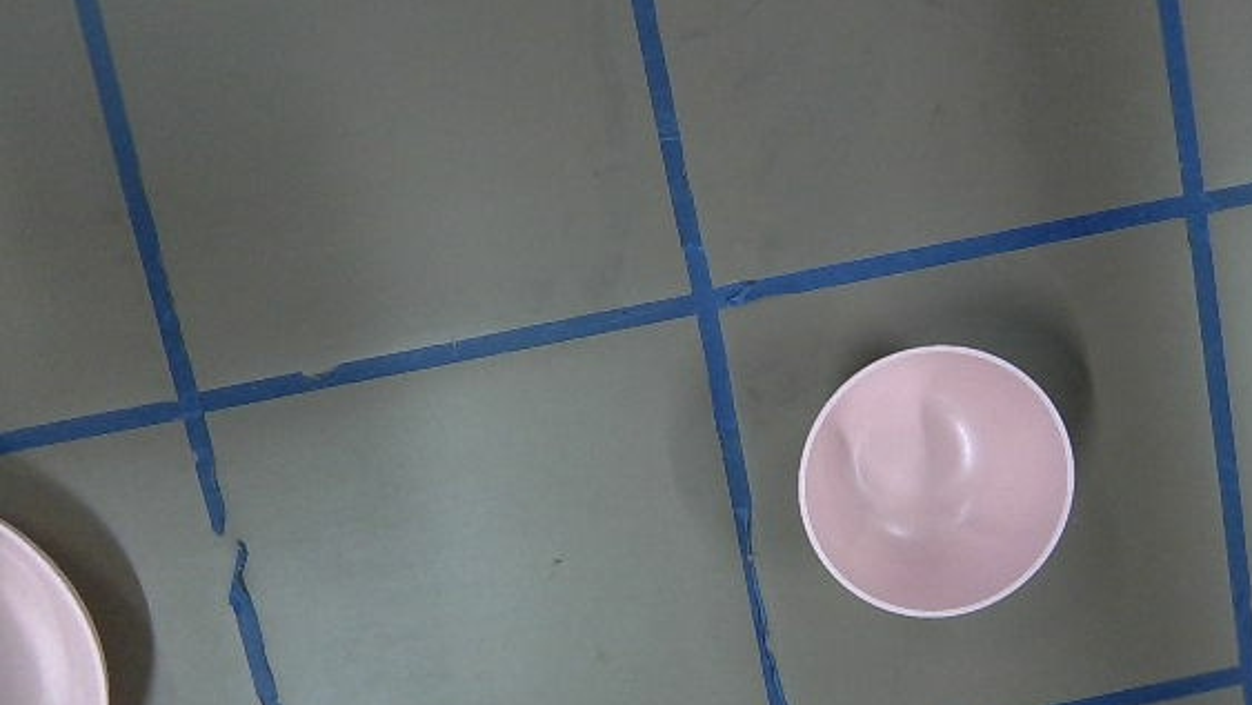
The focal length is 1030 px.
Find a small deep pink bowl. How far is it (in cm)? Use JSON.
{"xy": [935, 479], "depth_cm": 49.2}
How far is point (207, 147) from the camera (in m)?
0.459
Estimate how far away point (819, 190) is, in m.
0.474
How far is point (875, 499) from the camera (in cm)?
49.1
